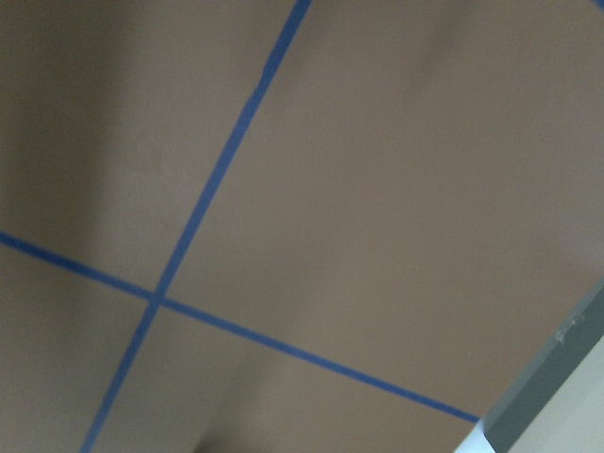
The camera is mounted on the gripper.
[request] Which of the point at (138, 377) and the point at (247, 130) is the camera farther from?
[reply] The point at (138, 377)
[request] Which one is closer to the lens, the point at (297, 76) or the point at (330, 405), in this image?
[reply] The point at (297, 76)
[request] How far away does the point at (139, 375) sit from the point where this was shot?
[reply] 42.9 centimetres
